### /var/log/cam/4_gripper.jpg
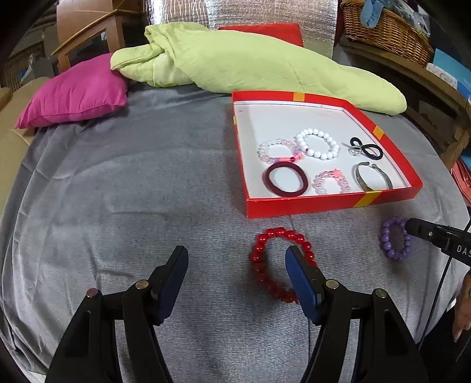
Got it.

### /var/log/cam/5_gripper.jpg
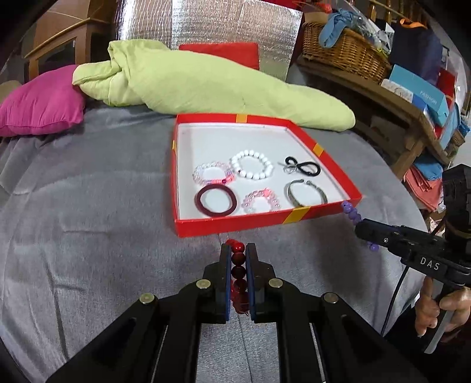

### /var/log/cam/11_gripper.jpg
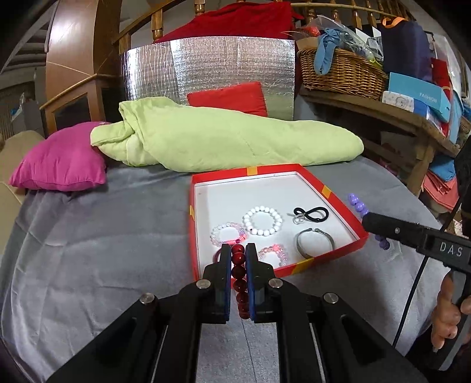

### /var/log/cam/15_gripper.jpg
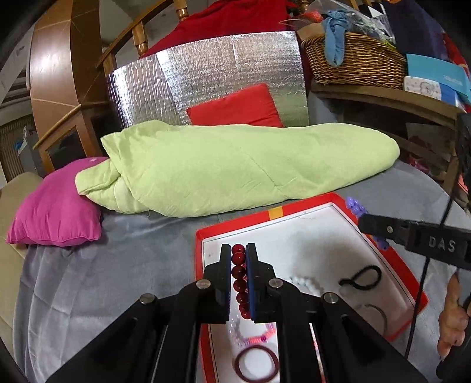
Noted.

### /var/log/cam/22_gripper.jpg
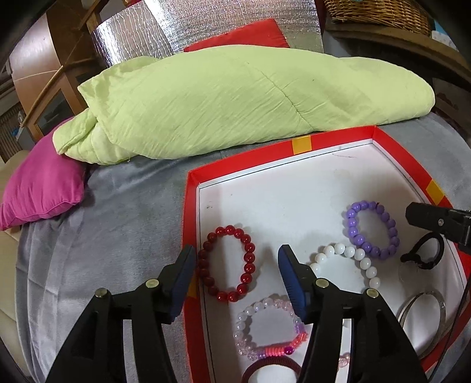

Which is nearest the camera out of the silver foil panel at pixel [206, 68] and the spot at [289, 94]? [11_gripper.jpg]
silver foil panel at pixel [206, 68]

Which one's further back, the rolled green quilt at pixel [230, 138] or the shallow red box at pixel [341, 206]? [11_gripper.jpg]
rolled green quilt

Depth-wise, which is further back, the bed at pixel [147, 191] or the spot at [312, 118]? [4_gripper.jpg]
spot at [312, 118]

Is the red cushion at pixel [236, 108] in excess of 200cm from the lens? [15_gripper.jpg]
No

